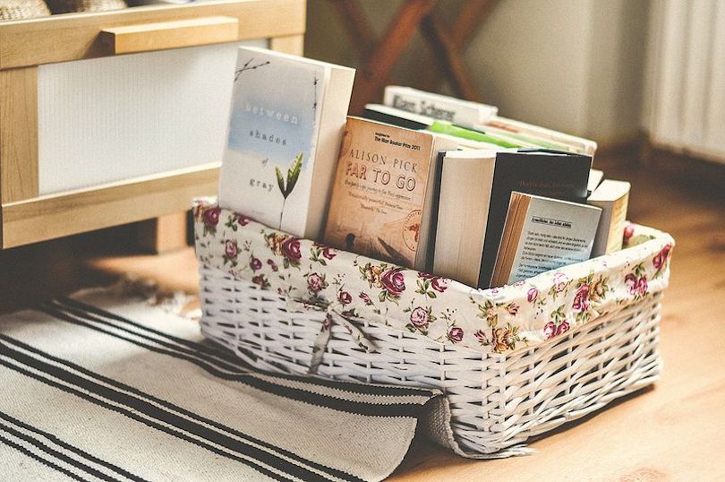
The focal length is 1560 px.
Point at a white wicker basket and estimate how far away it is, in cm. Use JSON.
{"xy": [450, 367], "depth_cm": 155.6}
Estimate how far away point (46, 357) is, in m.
1.75
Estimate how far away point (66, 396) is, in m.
1.65
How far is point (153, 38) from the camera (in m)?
1.83
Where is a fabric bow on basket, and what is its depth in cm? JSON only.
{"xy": [328, 329], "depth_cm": 164.3}
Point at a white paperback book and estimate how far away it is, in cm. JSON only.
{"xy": [284, 139], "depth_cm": 168.8}
